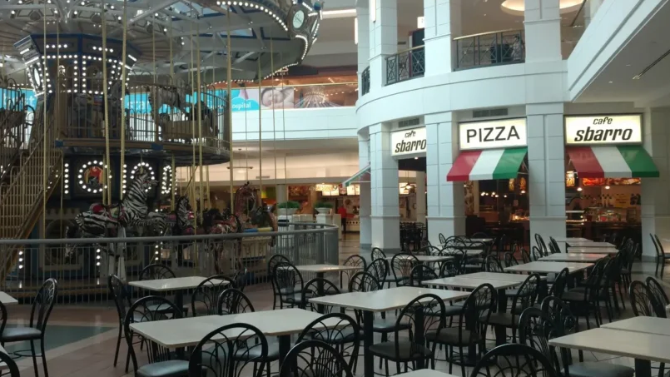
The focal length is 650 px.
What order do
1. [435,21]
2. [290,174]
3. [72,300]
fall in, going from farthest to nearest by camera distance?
[290,174] → [435,21] → [72,300]

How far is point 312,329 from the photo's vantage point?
4.73m

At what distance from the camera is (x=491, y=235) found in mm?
20604

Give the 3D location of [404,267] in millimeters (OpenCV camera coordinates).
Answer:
(1196, 1352, 11255)

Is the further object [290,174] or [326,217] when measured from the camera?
[290,174]

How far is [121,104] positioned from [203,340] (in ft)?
29.8

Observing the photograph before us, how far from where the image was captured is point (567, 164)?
1833 cm

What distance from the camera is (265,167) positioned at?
3414 cm

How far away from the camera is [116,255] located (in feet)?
34.0

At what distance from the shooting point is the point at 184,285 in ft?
24.5

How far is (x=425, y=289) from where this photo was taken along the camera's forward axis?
6.78m

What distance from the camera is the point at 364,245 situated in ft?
73.6

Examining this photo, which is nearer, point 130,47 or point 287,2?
point 287,2

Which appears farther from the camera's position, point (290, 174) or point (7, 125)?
point (290, 174)

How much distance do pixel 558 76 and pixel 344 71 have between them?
66.0ft

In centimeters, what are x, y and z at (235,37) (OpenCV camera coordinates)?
(-234, -353, 1518)

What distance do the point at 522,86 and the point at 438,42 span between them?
2.65m

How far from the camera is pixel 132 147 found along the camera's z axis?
39.9 ft

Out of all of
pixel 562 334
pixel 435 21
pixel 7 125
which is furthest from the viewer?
pixel 435 21

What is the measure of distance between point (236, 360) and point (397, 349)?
5.01ft

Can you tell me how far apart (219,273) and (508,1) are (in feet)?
53.7

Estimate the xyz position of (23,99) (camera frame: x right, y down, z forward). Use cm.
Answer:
(-645, -185, 1339)

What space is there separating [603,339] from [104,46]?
9.02 m
